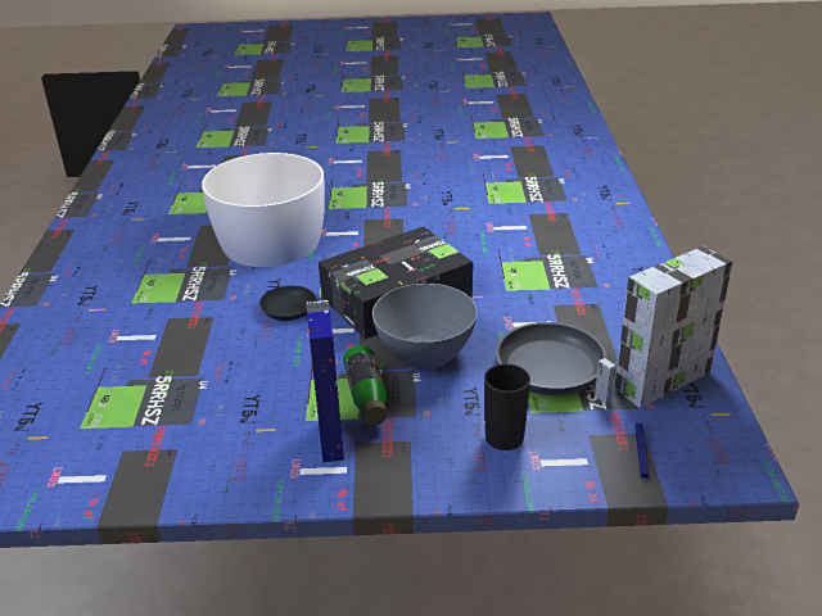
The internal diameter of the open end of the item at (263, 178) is 186mm.
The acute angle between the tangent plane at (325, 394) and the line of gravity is 0°.
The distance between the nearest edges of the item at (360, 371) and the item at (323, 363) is 22mm.
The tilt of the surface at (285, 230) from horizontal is 84°.
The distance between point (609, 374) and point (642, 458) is 118mm.
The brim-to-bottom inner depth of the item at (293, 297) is 11mm.
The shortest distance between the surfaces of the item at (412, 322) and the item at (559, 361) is 38mm.
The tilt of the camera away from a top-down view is 56°.
